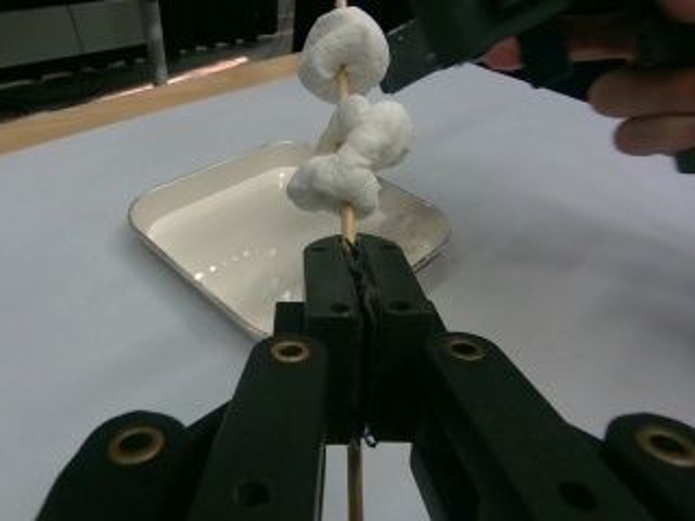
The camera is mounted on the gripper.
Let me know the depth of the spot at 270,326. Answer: 9in
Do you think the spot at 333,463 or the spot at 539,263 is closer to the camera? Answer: The spot at 333,463
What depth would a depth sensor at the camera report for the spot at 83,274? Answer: 10in
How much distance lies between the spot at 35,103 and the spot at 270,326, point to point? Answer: 78in
